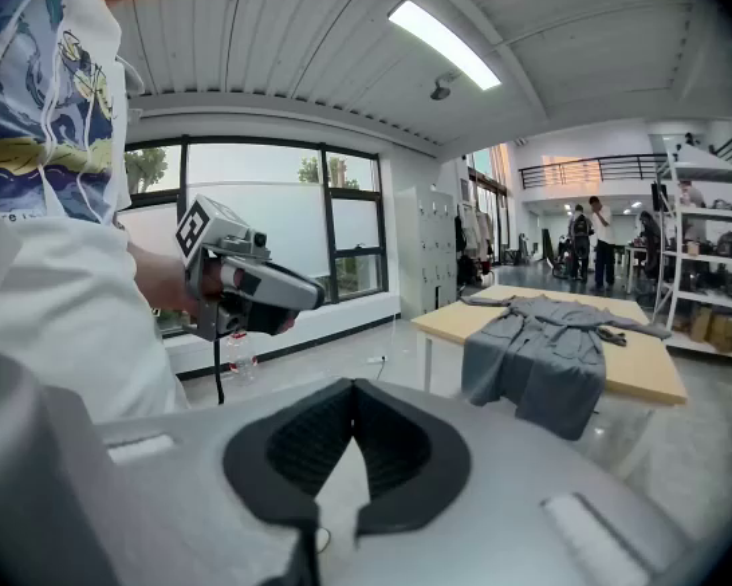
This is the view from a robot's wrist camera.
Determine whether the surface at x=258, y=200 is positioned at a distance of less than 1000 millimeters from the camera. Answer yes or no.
no
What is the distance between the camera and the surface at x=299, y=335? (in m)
2.277 meters
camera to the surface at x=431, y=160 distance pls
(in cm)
315.4 centimeters
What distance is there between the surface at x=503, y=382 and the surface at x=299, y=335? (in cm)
210.9 centimeters
